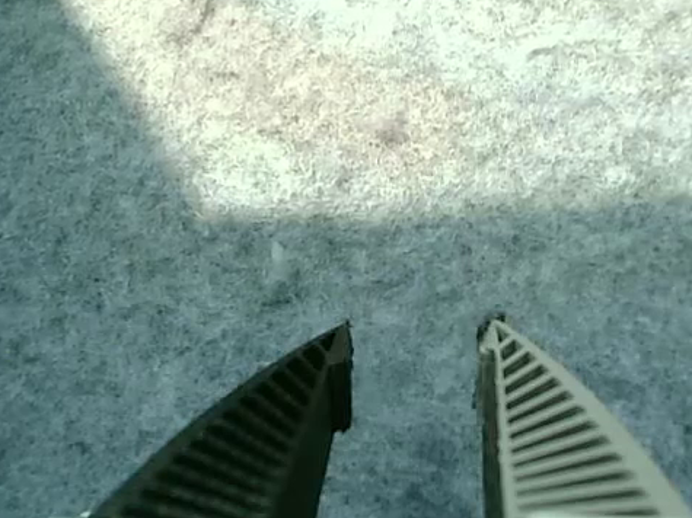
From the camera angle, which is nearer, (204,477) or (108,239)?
(204,477)

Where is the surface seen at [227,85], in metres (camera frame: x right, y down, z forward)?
(-0.031, -0.046, 0.174)

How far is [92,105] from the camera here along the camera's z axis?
18.7cm

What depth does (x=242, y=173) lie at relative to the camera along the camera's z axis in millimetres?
167

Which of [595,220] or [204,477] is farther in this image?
[595,220]

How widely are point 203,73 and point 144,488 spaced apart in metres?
0.120

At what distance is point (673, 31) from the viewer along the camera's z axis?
145 mm

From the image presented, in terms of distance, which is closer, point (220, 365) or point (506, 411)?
point (506, 411)

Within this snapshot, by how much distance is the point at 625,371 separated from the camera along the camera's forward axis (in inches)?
5.34

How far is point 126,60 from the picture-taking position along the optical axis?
18.6 cm

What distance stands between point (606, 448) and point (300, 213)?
9.4cm

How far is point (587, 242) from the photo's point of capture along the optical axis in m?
0.142

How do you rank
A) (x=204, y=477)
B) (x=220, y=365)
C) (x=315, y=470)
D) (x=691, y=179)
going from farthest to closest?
1. (x=220, y=365)
2. (x=691, y=179)
3. (x=315, y=470)
4. (x=204, y=477)

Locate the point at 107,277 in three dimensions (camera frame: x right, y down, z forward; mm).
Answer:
(-62, 5, 175)

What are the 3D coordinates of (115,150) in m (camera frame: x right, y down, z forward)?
(-0.062, -0.029, 0.181)

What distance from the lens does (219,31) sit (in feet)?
0.584

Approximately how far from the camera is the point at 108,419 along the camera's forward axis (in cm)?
16.7

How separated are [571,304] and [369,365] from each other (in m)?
0.047

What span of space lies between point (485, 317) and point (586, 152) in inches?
1.72

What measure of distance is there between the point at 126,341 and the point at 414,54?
0.334 feet

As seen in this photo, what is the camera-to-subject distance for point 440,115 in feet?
0.514

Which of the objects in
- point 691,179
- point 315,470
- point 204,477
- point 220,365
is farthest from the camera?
point 220,365

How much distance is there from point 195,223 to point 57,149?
51 millimetres
